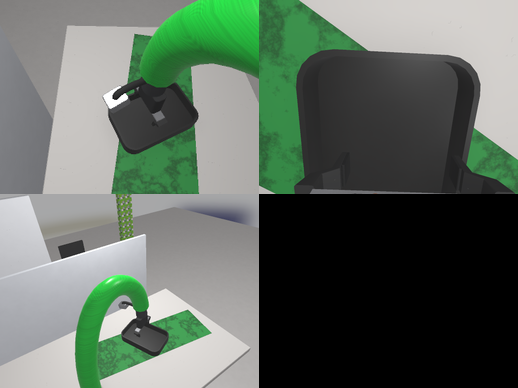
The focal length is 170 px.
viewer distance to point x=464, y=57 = 16.5 cm
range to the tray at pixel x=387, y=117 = 17.6 cm
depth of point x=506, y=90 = 17.5 cm
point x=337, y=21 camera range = 15.5 cm
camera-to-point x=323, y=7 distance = 15.2 cm
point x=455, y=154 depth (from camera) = 17.0 cm
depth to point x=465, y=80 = 15.0 cm
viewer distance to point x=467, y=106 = 14.9 cm
